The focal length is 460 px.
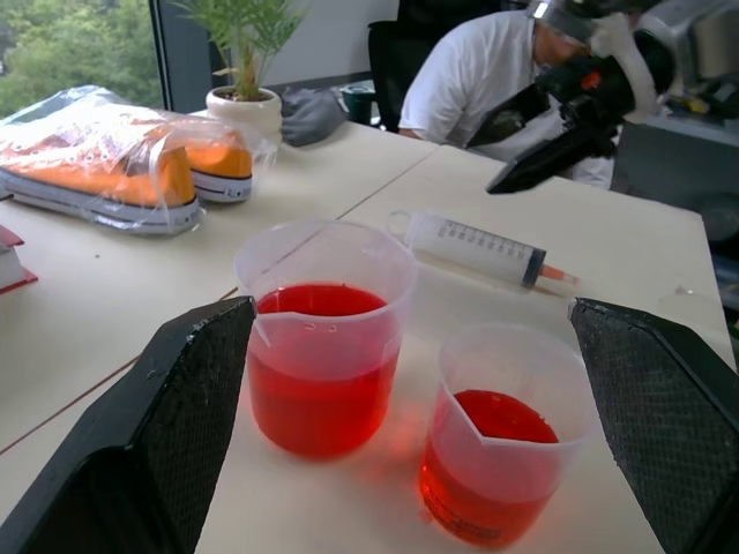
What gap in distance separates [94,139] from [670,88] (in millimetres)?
477

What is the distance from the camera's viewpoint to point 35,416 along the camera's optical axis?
0.248 metres

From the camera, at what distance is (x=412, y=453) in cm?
25.7

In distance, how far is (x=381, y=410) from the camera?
258mm

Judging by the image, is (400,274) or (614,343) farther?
(400,274)

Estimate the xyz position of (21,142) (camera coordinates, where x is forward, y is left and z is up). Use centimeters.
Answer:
(43.8, 33.9, 13.3)

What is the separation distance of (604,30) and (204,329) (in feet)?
1.038

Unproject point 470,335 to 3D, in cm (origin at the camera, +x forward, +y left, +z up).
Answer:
(22.9, -5.1, -2.9)

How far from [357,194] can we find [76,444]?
0.497 m

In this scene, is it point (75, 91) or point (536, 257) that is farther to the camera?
point (75, 91)

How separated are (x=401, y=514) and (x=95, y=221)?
0.361m

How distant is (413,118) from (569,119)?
71.8 cm

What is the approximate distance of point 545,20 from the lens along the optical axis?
0.937ft

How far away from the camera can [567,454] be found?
178 millimetres

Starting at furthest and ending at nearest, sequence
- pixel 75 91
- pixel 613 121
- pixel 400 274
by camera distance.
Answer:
1. pixel 75 91
2. pixel 613 121
3. pixel 400 274

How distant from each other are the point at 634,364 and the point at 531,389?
16.8 cm

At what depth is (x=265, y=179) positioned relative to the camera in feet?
1.750

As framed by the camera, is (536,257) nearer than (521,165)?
No

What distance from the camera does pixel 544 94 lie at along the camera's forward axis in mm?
330

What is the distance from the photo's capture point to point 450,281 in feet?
1.334

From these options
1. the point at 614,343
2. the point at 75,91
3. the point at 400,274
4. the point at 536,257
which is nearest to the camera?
the point at 614,343

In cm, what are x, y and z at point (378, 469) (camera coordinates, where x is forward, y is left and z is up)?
(24.6, -0.5, -10.4)

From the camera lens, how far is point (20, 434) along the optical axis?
239 mm
